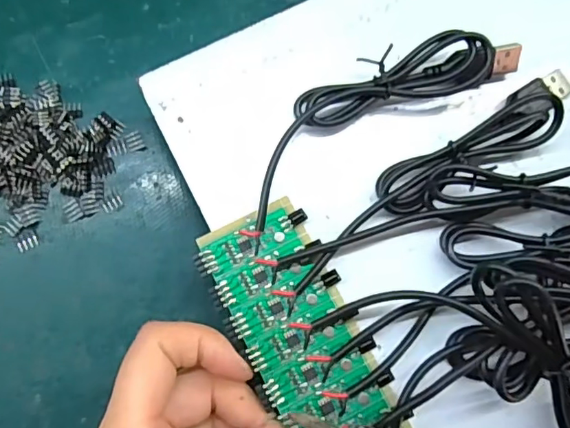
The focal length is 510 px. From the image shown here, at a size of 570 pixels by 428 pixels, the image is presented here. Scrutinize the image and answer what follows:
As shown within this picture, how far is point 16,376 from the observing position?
0.705ft

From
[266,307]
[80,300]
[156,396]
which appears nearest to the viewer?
[156,396]

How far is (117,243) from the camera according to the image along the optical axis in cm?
23.2

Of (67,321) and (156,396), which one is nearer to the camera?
(156,396)

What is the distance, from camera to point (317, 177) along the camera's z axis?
0.220 meters

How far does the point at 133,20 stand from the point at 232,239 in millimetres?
133

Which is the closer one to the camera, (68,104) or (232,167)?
(232,167)

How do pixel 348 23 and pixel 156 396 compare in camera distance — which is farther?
pixel 348 23

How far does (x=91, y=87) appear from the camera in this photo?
0.794 feet

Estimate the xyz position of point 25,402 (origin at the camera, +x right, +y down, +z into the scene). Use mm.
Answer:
(-114, 82, 214)

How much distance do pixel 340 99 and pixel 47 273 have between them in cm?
15.3

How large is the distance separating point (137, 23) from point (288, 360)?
0.181m

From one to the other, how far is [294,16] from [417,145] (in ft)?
0.258

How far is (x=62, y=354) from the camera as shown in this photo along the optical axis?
0.219 meters

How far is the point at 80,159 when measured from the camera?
23.1 cm

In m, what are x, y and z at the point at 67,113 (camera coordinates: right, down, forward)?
(-0.106, -0.049, 0.233)

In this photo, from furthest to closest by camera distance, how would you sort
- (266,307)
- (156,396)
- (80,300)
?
(80,300) → (266,307) → (156,396)

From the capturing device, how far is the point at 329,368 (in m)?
0.202

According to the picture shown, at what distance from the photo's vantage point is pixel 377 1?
23.3cm

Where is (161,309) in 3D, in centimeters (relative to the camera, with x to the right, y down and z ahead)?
(-5.7, 4.4, 23.1)

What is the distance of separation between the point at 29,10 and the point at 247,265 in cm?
17.8

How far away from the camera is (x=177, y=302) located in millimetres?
232

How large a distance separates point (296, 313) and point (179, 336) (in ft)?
0.159
